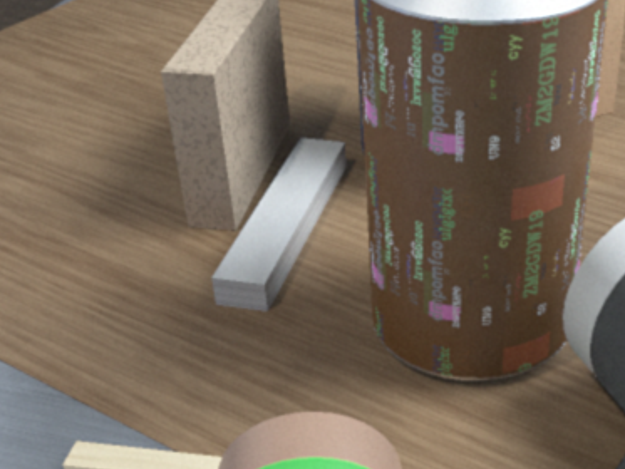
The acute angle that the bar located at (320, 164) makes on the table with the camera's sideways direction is 73 deg.
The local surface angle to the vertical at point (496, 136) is 0 deg.
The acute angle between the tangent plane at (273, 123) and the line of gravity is 0 deg.
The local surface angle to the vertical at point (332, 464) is 74 deg.
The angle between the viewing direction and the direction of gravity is 57 deg.
